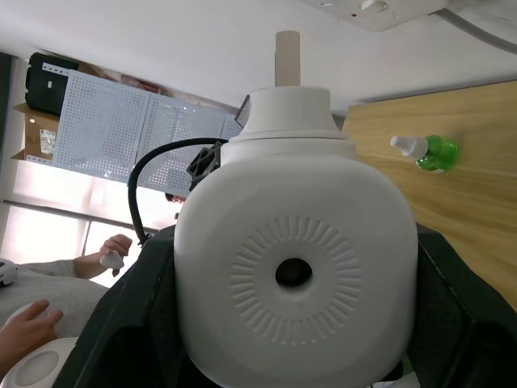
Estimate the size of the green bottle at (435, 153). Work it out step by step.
Physical span: about 7.0 cm
Opposite edges: (402, 153), (457, 153)
Span in pixels = 457 - 402 = 55 px
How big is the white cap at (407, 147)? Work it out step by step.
Physical span: about 3.7 cm
Opposite edges: (395, 147), (427, 148)
Span in pixels = sqrt((427 - 395)^2 + (148 - 147)^2) = 32 px
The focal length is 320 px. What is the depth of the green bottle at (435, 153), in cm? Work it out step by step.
Distance from the camera = focal length * physical span / span in pixels = 320 * 7.0 / 55 = 40.7 cm
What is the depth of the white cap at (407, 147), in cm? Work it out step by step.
Distance from the camera = focal length * physical span / span in pixels = 320 * 3.7 / 32 = 37.0 cm
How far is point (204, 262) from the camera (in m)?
0.069
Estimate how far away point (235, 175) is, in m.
0.070
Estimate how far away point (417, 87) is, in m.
0.497
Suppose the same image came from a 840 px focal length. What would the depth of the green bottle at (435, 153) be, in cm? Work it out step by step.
Distance from the camera = focal length * physical span / span in pixels = 840 * 7.0 / 55 = 106.9 cm
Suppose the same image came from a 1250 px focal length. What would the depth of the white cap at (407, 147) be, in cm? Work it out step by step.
Distance from the camera = focal length * physical span / span in pixels = 1250 * 3.7 / 32 = 144.5 cm
